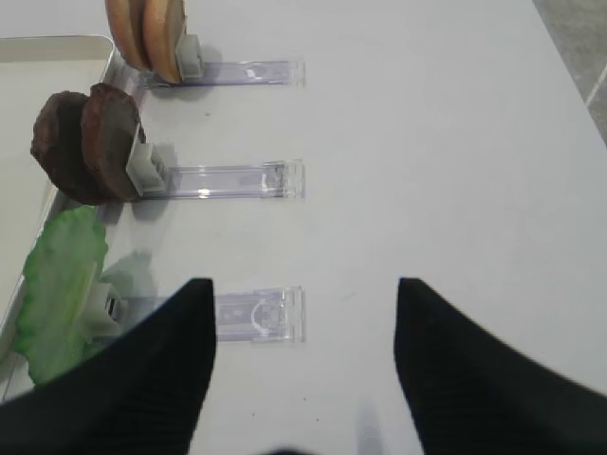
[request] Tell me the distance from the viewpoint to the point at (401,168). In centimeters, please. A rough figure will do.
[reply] 41 centimeters
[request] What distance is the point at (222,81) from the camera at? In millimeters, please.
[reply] 489 millimeters
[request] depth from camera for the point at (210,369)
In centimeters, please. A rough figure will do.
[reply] 11 centimeters
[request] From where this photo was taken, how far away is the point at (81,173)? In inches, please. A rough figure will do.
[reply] 14 inches
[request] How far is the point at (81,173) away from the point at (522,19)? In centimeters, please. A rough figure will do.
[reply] 50 centimeters
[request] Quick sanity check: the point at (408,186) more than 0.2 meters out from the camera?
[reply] yes
